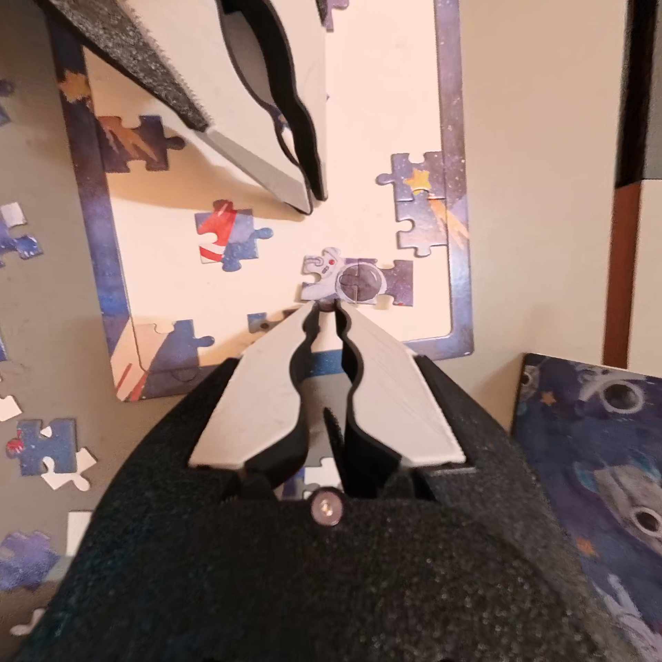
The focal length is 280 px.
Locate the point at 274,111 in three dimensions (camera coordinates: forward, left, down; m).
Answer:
(0.152, 0.031, -0.121)

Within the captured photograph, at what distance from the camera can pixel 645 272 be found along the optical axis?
189 mm

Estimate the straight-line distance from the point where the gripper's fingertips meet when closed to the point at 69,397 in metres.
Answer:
0.15

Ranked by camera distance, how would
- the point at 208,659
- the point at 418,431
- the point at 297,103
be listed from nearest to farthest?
the point at 208,659 → the point at 418,431 → the point at 297,103

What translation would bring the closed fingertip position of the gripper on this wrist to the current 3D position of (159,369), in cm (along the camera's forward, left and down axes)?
(0.6, 9.7, 3.7)

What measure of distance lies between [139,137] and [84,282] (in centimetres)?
8.2

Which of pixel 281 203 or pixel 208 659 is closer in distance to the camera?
pixel 208 659

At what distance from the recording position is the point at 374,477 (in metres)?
0.07

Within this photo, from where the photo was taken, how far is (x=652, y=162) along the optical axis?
181 mm

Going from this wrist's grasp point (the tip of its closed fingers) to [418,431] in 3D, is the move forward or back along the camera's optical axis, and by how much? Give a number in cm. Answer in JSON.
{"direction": "back", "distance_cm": 8.2}

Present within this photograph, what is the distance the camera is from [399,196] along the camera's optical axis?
6.48 inches

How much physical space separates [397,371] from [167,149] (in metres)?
0.17

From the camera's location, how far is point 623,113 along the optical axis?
0.598 feet

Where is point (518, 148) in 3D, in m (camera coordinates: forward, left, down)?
(0.170, -0.115, -0.112)

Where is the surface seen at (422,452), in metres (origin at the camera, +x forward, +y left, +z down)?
(0.065, -0.022, 0.028)

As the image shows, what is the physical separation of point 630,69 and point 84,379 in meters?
0.39

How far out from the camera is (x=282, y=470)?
0.07 m

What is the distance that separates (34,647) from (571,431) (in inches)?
8.30

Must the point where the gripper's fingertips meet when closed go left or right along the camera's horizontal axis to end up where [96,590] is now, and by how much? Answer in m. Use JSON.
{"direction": "left", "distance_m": 0.037}

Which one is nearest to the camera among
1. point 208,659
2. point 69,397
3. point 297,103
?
point 208,659

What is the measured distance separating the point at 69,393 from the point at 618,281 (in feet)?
1.15

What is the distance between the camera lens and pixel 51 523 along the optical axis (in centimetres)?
15.9

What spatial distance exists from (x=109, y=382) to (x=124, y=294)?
51 millimetres

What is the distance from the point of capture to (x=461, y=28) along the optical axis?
0.16 metres

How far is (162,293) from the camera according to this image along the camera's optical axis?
0.15 metres

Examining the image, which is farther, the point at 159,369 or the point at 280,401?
the point at 159,369

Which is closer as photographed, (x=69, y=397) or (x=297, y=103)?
(x=297, y=103)
